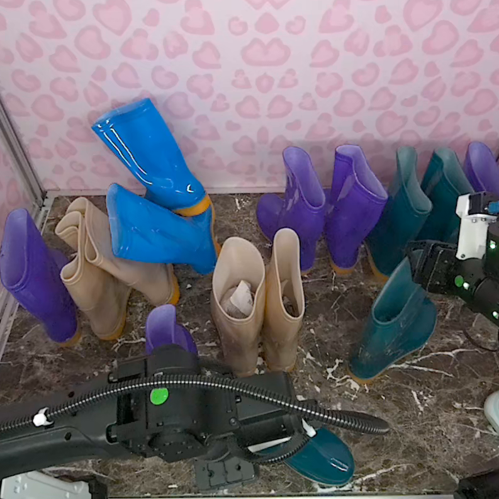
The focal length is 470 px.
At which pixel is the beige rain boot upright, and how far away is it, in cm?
(284, 310), 70.3 cm
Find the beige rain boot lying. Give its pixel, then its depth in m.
(240, 270), 0.834 m
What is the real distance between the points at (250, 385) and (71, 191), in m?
0.990
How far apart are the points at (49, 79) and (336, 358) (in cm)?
84.5
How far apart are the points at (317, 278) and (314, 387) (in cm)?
25.1
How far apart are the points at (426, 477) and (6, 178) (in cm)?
109.5
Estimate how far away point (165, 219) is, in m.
1.016
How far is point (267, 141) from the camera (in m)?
1.156
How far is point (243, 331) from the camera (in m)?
0.734
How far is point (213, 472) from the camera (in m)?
0.513
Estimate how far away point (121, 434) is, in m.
0.365
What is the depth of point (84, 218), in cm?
83.2
